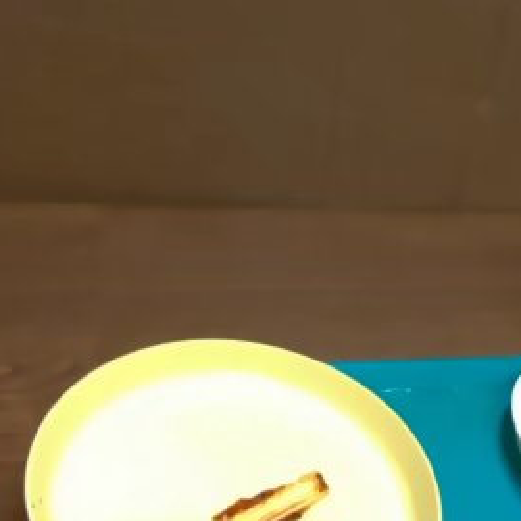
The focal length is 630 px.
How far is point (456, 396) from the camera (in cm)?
38.5
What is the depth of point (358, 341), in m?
0.435
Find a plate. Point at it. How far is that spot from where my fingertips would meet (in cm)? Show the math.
Where the fingertips would meet: at (284, 507), depth ≈ 9.5 cm
Plate: at (197, 425), depth ≈ 32.5 cm
Forward = object depth − fingertip depth = 32.5 − 9.5 = 23.0 cm
Right of the fingertips ≈ -4.8 cm
Down from the fingertips ≈ 3.9 cm
Distance = √(forward² + right² + down²) = √(23.0² + (-4.8)² + 3.9²) = 23.8 cm
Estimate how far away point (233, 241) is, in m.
0.555
